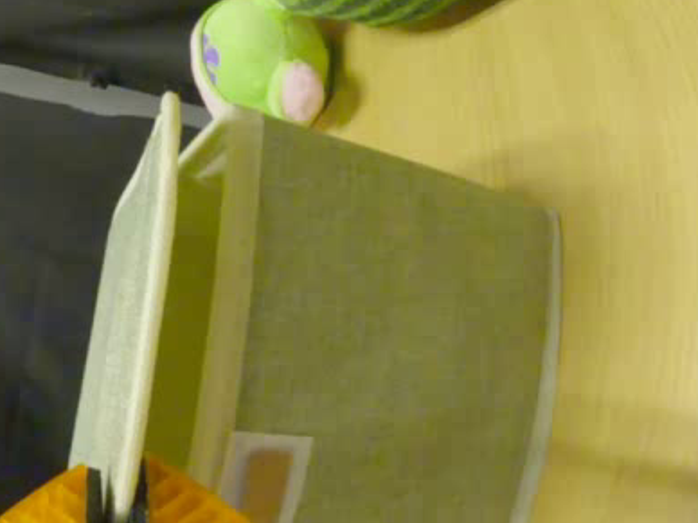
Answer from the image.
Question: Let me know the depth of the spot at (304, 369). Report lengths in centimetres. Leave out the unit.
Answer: 18.8

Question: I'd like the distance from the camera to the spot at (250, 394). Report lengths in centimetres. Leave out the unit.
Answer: 17.5

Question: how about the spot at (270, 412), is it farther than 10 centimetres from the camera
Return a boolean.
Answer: true

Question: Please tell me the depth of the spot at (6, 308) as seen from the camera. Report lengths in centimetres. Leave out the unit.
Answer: 86.2

